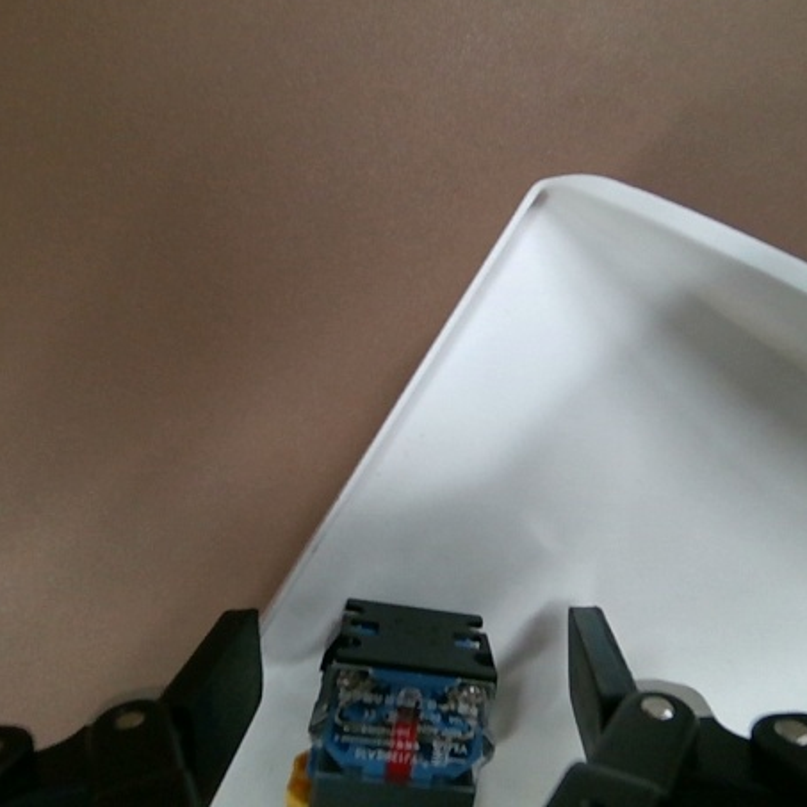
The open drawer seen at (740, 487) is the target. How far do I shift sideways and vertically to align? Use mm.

right by 78 / up by 34

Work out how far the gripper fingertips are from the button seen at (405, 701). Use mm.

27

